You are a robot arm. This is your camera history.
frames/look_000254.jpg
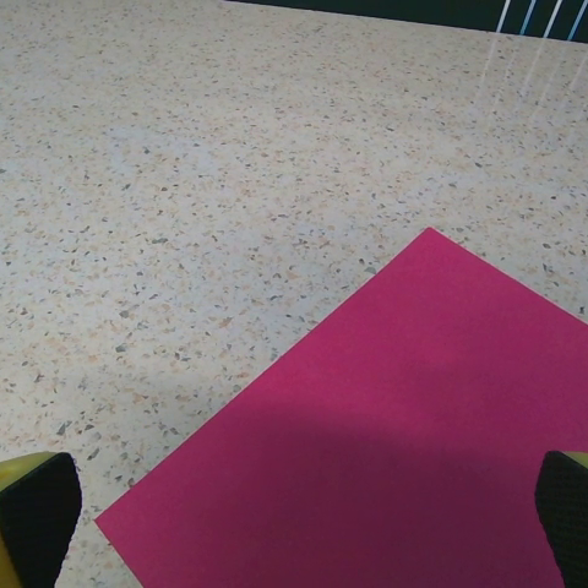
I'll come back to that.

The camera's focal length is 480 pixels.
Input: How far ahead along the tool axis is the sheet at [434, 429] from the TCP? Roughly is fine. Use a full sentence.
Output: Along where the gripper points, the separation between its tips and the sheet at [434, 429] is 70 mm.
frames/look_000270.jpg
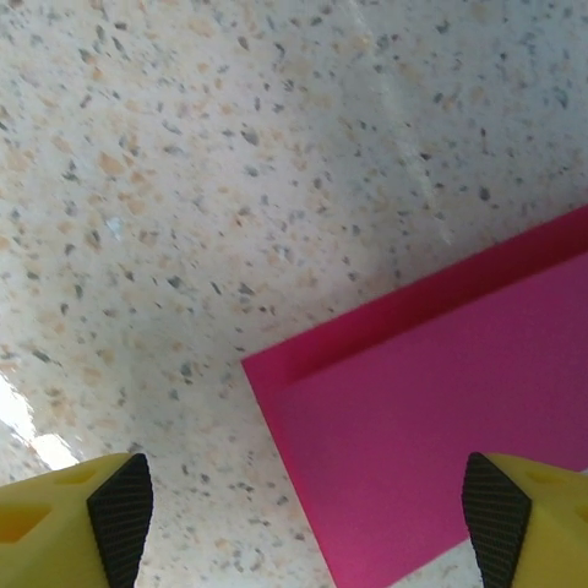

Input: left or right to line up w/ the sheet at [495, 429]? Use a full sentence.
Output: Measured against the claw, the sheet at [495, 429] lies right.
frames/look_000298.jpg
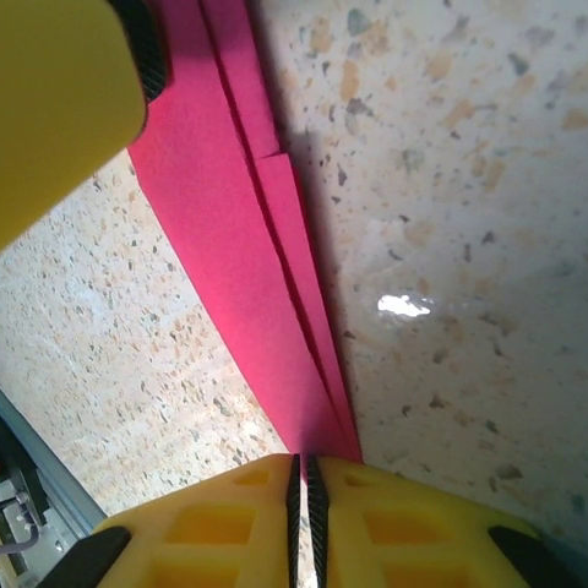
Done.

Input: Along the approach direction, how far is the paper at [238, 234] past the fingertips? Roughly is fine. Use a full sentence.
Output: Looking down the gripper's axis, the fingertips are behind the paper at [238, 234] by 9 mm.
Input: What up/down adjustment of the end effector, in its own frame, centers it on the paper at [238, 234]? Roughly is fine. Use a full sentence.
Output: On the wrist cam picture, the paper at [238, 234] is away from where the fingers aim, vertically, by 46 mm up.
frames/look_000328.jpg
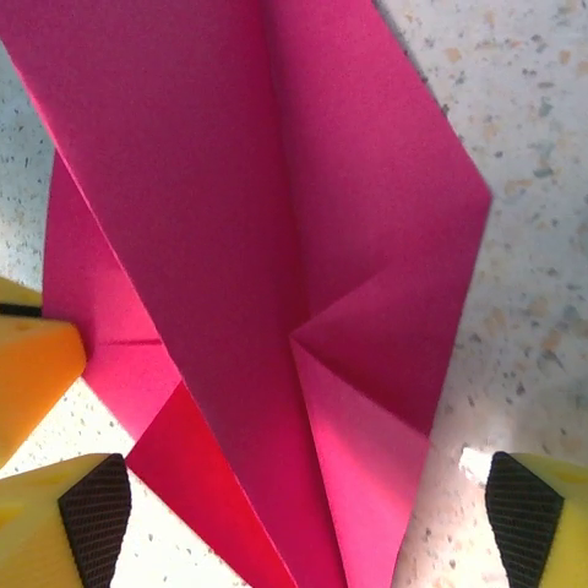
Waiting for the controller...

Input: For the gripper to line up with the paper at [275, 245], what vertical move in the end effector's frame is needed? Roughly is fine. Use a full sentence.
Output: In the end effector frame, the vertical misalignment between the approach axis and the paper at [275, 245] is 34 mm up.
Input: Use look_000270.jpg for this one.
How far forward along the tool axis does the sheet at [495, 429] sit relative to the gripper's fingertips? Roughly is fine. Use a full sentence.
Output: In the gripper's forward direction, the gap from the tips to the sheet at [495, 429] measures 51 mm.
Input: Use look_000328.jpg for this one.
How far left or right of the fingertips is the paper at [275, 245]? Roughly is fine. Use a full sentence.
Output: The side offset from the fingertips to the paper at [275, 245] works out to 8 mm left.
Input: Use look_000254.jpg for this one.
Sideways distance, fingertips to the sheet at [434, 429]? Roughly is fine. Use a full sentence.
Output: In the left-right direction, the sheet at [434, 429] is displaced from the claw by 48 mm right.
